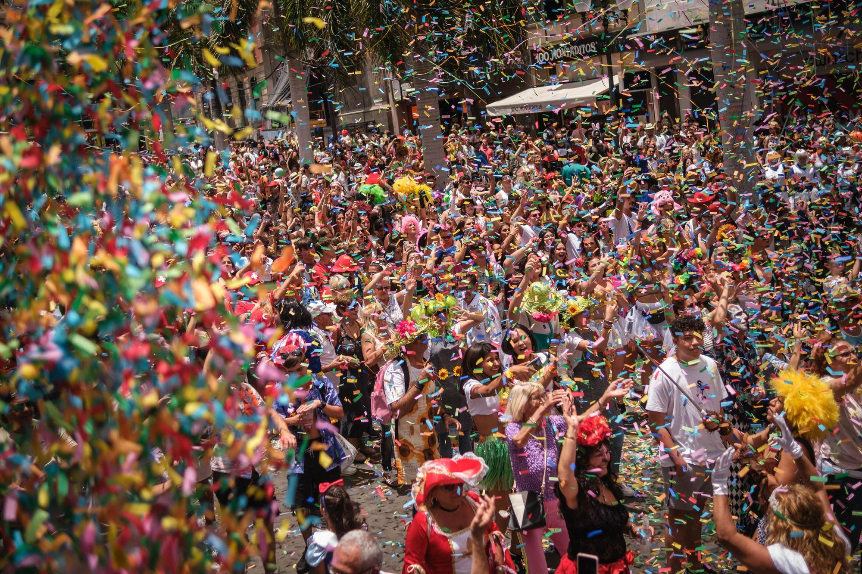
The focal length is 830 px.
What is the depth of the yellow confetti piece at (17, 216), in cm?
202.9
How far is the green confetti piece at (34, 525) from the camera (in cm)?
198.0
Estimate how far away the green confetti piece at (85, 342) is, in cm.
193.6
